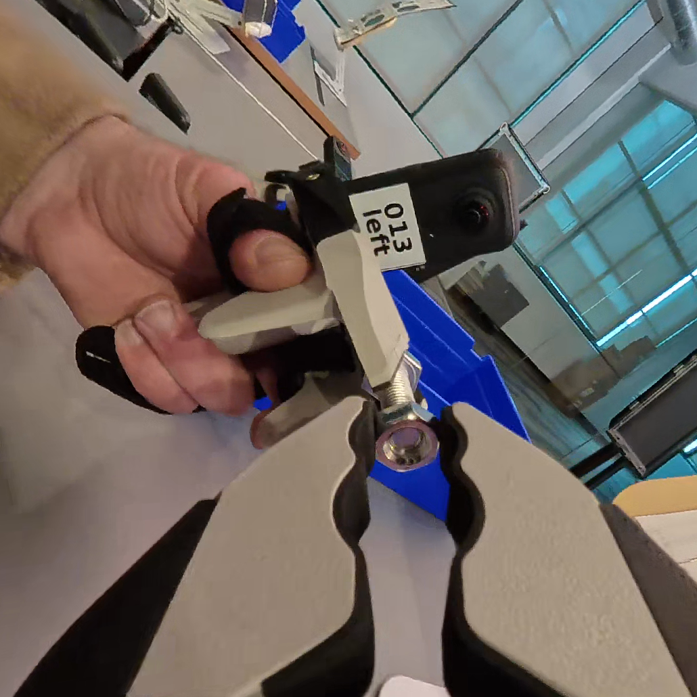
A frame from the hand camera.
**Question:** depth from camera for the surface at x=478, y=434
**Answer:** Approximately 109 millimetres.

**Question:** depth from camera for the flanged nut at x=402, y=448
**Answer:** Approximately 139 millimetres.

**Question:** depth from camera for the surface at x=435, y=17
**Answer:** Approximately 4913 millimetres.

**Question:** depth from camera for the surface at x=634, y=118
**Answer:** Approximately 5078 millimetres.

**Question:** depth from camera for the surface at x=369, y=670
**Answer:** Approximately 70 millimetres.

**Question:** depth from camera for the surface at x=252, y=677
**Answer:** Approximately 62 millimetres.

